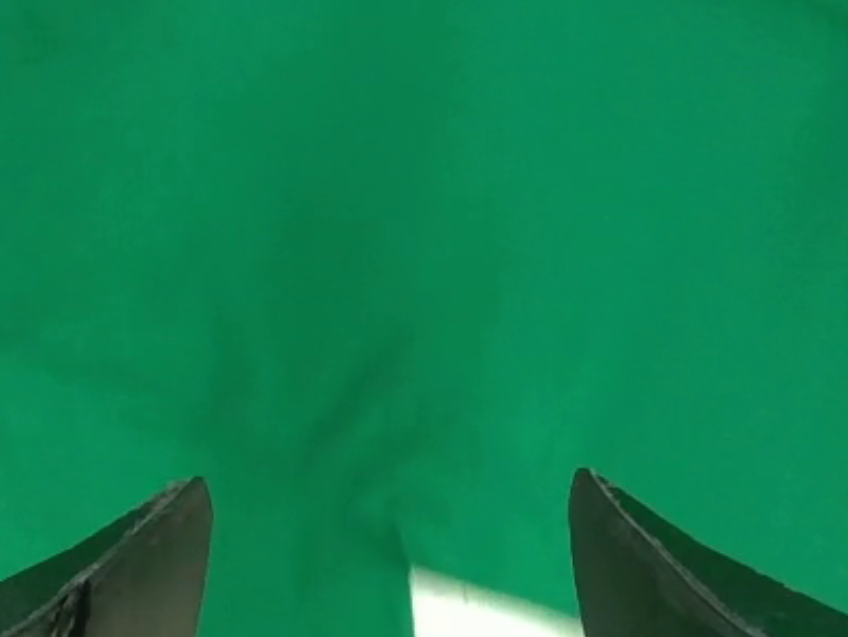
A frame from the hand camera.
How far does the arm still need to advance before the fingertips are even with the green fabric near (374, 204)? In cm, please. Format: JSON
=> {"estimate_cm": 19}
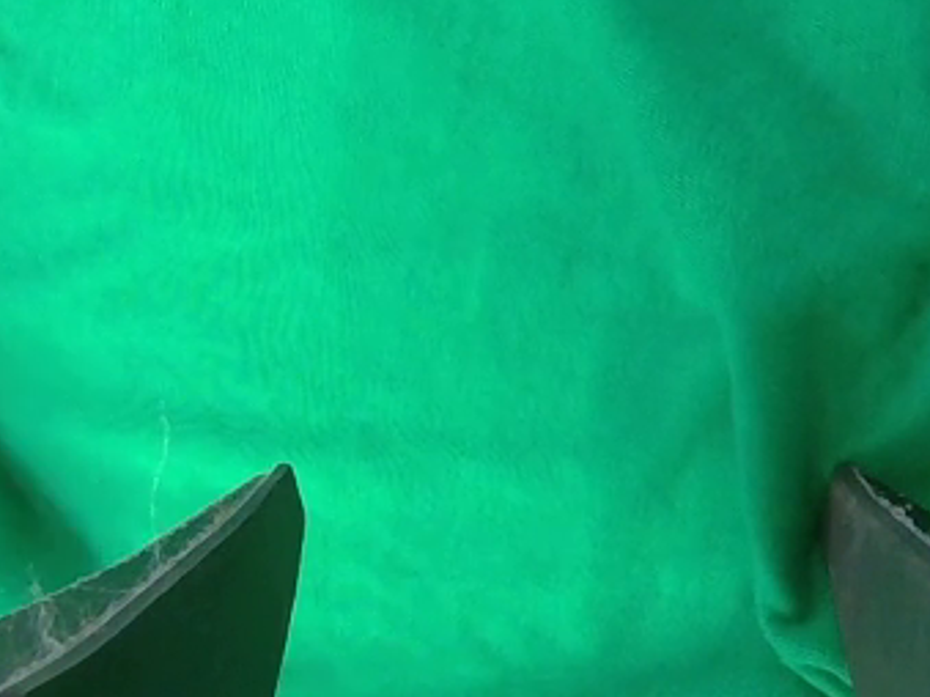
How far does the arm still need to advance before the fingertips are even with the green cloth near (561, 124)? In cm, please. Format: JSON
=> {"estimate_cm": 6}
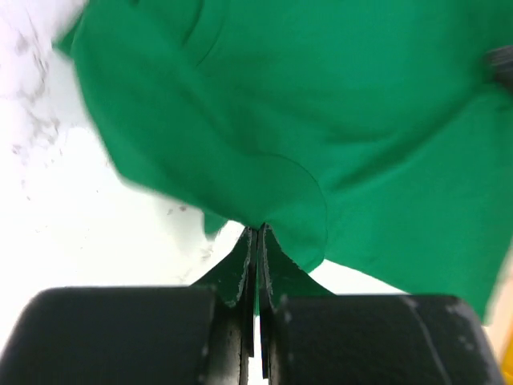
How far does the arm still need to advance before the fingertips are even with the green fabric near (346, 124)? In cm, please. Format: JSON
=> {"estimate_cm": 17}
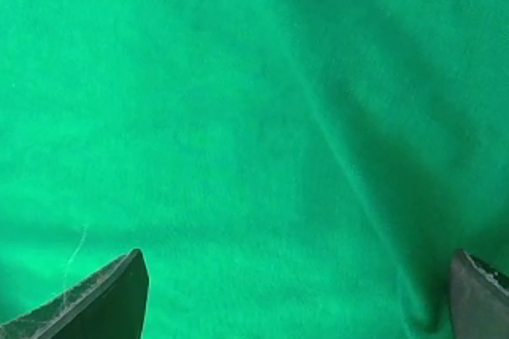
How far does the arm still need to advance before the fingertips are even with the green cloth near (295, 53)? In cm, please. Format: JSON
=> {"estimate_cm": 5}
